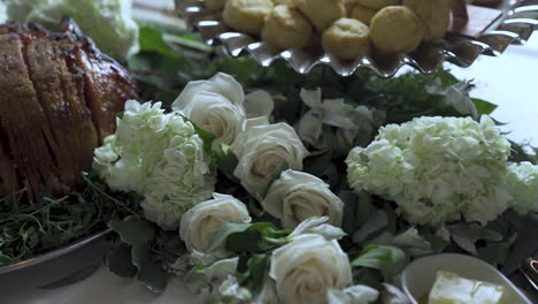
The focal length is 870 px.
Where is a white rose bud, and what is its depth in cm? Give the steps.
Location: (301, 199)
Opposite edges: (267, 194), (343, 206)
Span in pixels = sqrt((343 - 267)**2 + (206 - 194)**2) = 77 px
Actual span ~ 6.1 cm
Distance = focal length * actual span / span in pixels = 870 * 6.1 / 77 = 68.9 cm
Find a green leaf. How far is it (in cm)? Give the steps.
Location: (74, 278)
Opposite edges: (39, 288), (100, 266)
Span in pixels = sqrt((100 - 39)**2 + (288 - 266)**2) = 65 px
Actual span ~ 5.4 cm
Distance = focal length * actual span / span in pixels = 870 * 5.4 / 65 = 72.3 cm
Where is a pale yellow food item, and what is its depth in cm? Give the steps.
Location: (396, 30)
Opposite edges: (370, 30), (423, 30)
Span in pixels = 423 - 370 = 53 px
Actual span ~ 5.0 cm
Distance = focal length * actual span / span in pixels = 870 * 5.0 / 53 = 82.1 cm
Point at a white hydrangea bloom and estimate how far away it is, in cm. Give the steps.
Location: (436, 169)
Opposite edges: (347, 164), (506, 173)
Span in pixels = sqrt((506 - 347)**2 + (173 - 164)**2) = 159 px
Actual span ~ 12.4 cm
Distance = focal length * actual span / span in pixels = 870 * 12.4 / 159 = 67.8 cm
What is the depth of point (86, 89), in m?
0.803
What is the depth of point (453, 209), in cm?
68.6
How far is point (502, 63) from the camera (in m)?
1.017
